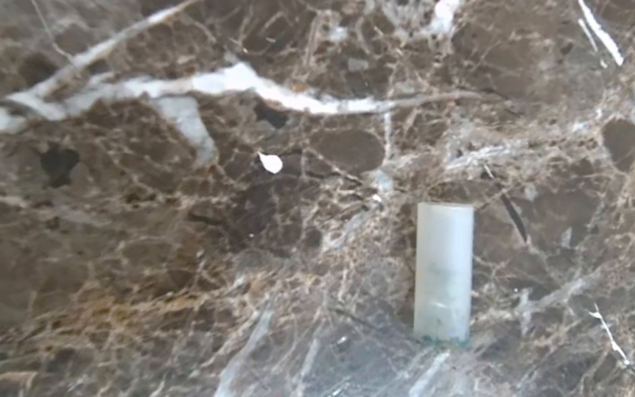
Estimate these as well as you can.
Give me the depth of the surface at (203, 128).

123 millimeters.

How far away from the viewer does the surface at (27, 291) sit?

115 millimeters.

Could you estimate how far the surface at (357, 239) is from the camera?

139 millimeters.

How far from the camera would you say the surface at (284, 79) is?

129 millimeters.

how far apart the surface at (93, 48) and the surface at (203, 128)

31 millimeters.

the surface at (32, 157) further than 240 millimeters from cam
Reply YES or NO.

NO.

